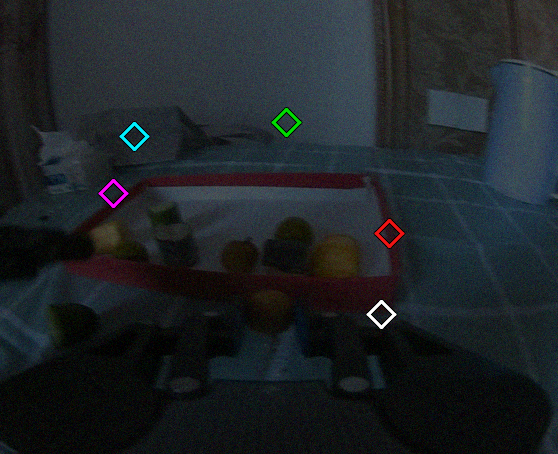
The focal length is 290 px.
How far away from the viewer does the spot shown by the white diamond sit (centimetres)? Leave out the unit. 19.0
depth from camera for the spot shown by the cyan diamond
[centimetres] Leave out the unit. 55.1
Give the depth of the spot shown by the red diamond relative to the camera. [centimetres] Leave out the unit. 23.4
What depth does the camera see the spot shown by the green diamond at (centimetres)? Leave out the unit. 77.9
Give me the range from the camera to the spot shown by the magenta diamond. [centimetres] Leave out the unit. 44.5
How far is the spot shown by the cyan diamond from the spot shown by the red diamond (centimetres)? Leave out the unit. 55.3
